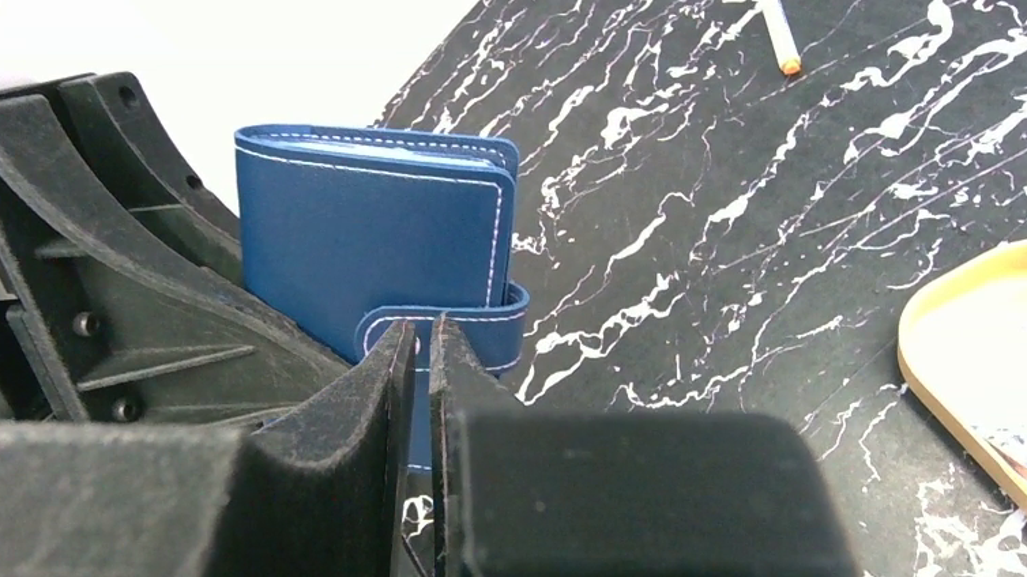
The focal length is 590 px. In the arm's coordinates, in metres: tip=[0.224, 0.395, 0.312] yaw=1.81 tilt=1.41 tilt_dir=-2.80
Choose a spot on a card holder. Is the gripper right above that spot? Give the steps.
Card holder: at (376, 207)
Where the gripper would land: (689, 481)
Gap right in the picture ≈ -0.001 m
Gap up in the picture ≈ 0.027 m
Picture right, in the arm's axes = (cos(yaw), sin(yaw)) = (cos(1.81), sin(1.81)) = (-0.237, 0.972)
Picture up, in the arm's axes = (-sin(yaw), cos(yaw)) = (-0.972, -0.237)
Move = gap right × picture right + gap up × picture up = -0.001 × (-0.237, 0.972) + 0.027 × (-0.972, -0.237) = (-0.026, -0.007) m
Target = tip + move = (0.224, 0.395) + (-0.026, -0.007) = (0.198, 0.388) m
Length of the move = √((-0.026)² + (-0.007)²) = 0.027 m
Lined up (within 0.02 m)? 0.027 ≥ 0.02, so no
